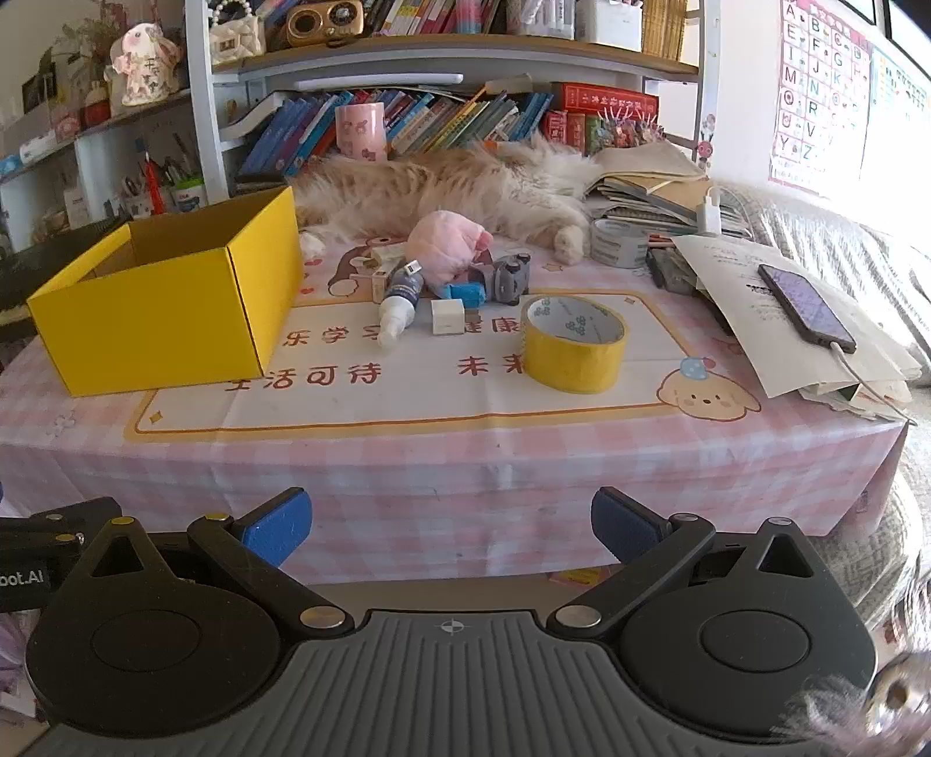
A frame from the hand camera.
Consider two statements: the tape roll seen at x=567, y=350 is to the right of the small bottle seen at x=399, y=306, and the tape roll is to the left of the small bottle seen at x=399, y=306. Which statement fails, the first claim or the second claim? the second claim
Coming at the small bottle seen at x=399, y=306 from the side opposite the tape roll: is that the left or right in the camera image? left
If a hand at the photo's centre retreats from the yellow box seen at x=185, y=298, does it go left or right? right
